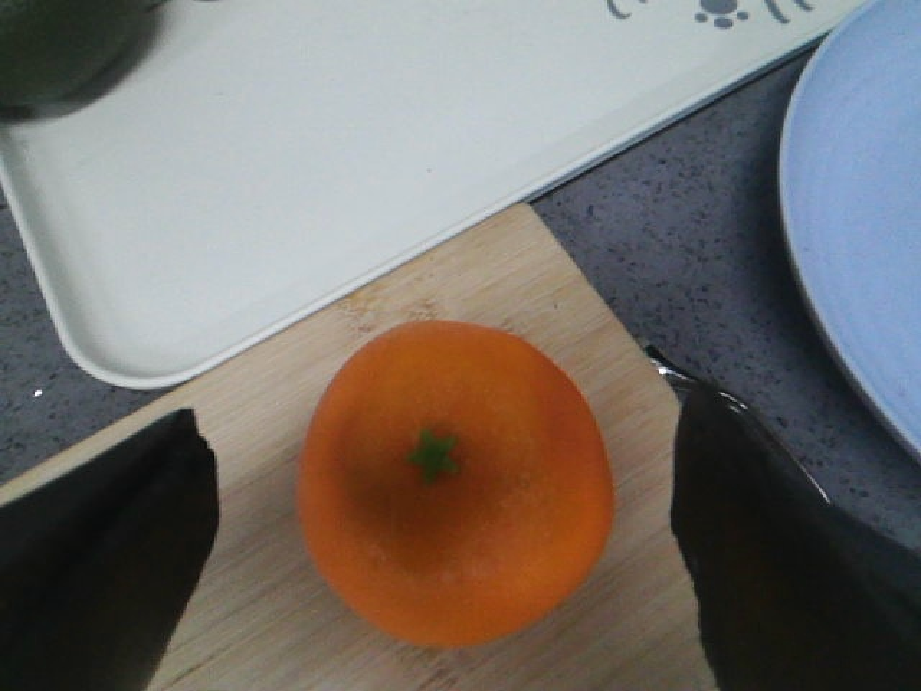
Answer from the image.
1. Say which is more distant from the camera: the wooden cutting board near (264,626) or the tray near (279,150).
The tray is further away.
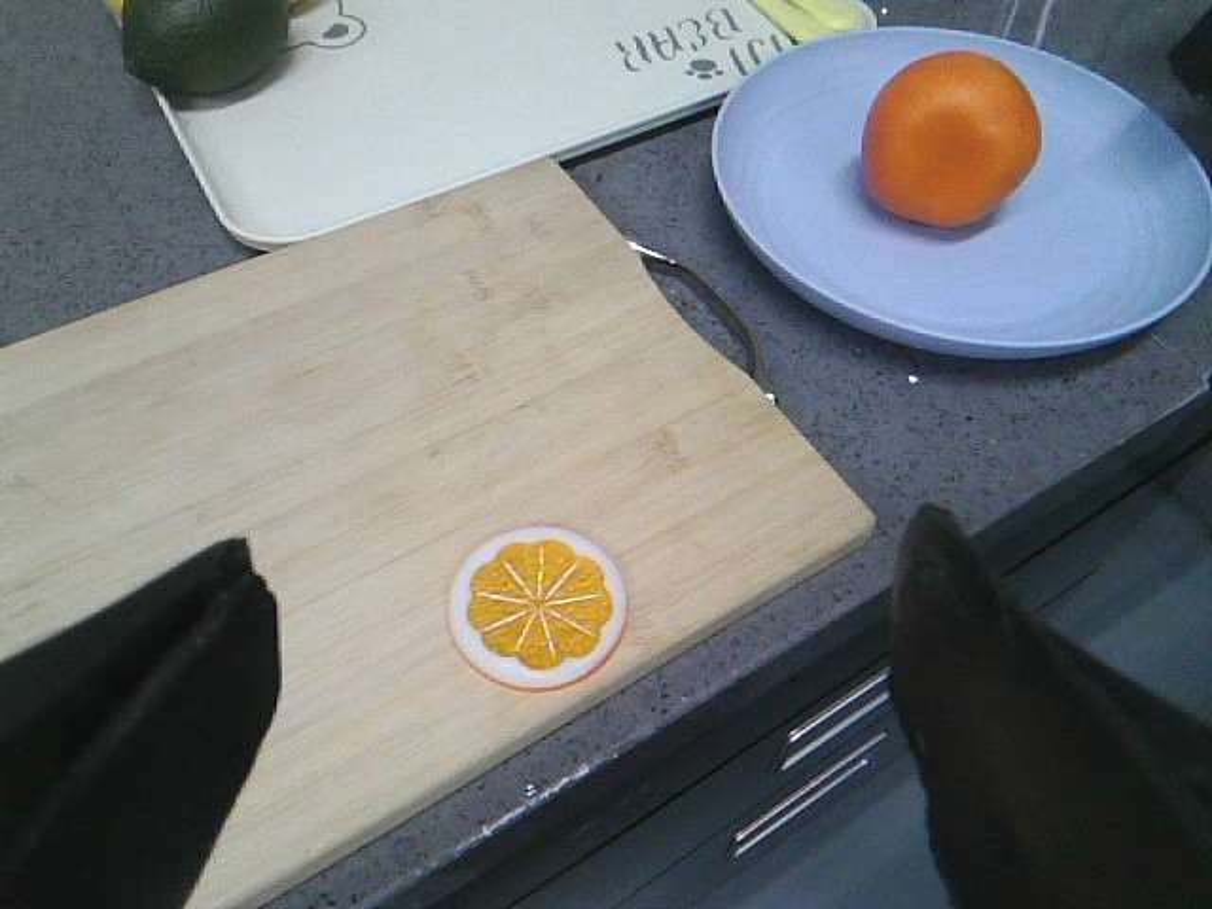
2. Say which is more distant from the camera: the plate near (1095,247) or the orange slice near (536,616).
The plate is further away.
